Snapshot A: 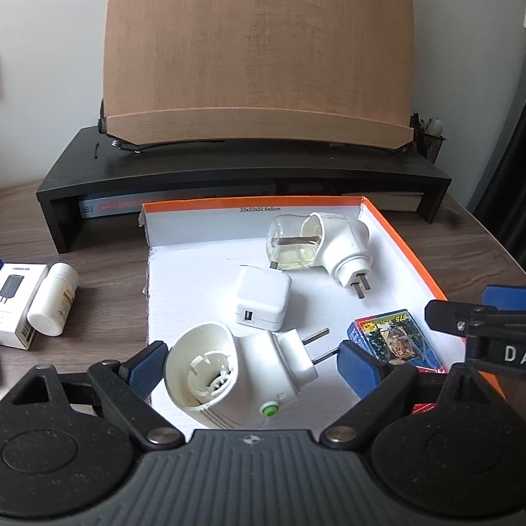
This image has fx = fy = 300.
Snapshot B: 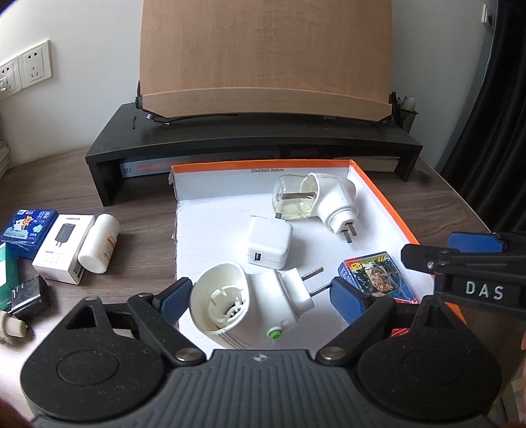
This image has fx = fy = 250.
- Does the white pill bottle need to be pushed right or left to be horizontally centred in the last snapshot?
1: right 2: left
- 1
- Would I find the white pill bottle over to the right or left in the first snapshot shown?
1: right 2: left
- 2
